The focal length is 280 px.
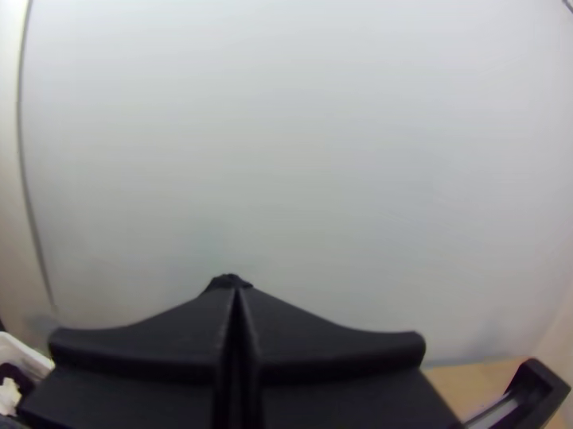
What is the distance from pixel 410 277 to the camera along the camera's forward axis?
21.24 inches

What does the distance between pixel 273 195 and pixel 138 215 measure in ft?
0.871

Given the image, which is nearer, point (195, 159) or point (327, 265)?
point (195, 159)

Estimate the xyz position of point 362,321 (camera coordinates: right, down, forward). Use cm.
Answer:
(17.9, 23.6, 57.2)

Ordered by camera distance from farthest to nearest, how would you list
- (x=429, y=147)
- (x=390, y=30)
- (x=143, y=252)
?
(x=143, y=252) > (x=429, y=147) > (x=390, y=30)

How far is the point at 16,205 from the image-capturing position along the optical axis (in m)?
0.463

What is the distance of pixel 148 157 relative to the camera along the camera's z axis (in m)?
0.437

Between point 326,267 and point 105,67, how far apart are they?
56.8 centimetres

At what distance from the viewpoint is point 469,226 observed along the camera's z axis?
50.4cm

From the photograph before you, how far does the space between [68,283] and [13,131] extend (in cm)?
43.4

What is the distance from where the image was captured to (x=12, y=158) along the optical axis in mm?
418

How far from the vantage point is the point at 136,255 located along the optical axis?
1.664ft

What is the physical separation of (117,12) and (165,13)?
10.5 centimetres

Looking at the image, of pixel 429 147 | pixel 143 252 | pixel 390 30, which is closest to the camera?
pixel 390 30

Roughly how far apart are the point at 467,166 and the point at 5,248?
4.129 ft

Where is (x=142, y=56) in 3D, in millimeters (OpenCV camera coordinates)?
(-234, -279, 370)

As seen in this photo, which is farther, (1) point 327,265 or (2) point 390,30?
(1) point 327,265

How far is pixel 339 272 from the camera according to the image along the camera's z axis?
52.7 centimetres

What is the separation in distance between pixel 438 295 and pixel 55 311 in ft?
3.537

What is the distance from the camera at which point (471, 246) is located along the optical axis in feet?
1.708

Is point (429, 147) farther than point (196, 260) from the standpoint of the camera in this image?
No

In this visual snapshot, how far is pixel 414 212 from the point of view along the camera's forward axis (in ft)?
1.602

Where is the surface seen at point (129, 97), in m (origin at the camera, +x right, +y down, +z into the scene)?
(-0.268, -0.213, 0.395)
